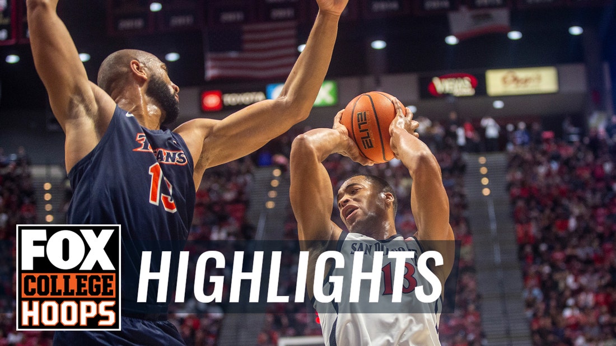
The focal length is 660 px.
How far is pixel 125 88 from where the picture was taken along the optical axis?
266 centimetres

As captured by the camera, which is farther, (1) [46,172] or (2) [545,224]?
(1) [46,172]

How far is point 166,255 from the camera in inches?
94.3

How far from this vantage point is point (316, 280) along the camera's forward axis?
345 cm

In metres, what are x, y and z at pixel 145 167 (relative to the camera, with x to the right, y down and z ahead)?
(-0.59, -0.02, 2.41)

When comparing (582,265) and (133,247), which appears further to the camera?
(582,265)

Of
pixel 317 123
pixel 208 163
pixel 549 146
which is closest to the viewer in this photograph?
pixel 208 163

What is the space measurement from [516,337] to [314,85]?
10699 mm

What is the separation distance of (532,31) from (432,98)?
11.5 ft

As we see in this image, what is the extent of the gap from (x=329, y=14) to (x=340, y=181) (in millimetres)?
13538

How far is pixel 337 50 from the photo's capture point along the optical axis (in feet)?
67.3

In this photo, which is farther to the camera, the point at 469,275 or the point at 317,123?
the point at 317,123

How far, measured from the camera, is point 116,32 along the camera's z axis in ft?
41.7

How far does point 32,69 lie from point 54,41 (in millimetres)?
16348

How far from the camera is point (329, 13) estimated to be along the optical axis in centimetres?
279

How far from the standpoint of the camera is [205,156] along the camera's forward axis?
9.57ft

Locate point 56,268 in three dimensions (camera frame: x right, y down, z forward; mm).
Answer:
(-957, 364, 2529)

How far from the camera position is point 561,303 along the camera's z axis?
41.3 ft

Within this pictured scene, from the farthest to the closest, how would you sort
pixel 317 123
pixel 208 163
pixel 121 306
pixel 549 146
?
pixel 317 123 > pixel 549 146 > pixel 208 163 > pixel 121 306

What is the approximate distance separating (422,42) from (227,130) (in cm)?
1825

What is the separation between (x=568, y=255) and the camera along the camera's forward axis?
13.8 meters

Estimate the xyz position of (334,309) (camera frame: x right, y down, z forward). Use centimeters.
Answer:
(13, 69, 336)

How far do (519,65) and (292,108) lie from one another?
19697 millimetres
